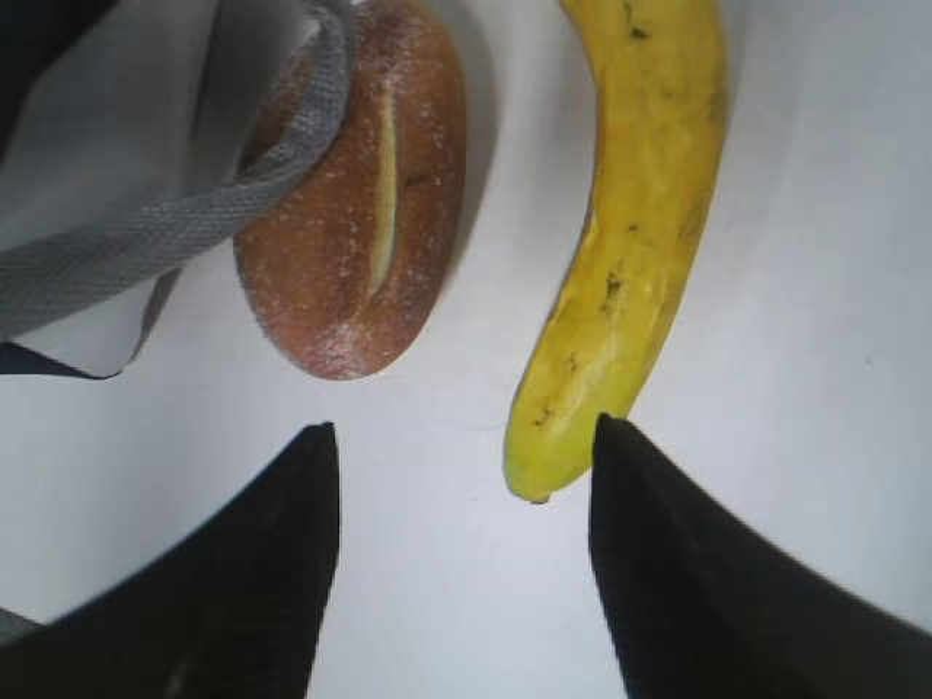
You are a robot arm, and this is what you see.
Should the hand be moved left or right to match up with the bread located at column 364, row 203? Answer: left
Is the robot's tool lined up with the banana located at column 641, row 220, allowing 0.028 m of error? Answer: no
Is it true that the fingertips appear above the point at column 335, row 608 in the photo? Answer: yes
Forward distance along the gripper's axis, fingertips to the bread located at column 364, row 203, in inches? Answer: 4.3 in
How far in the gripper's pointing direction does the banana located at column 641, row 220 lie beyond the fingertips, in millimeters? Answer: 109 mm
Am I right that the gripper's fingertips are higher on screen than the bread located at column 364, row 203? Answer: no
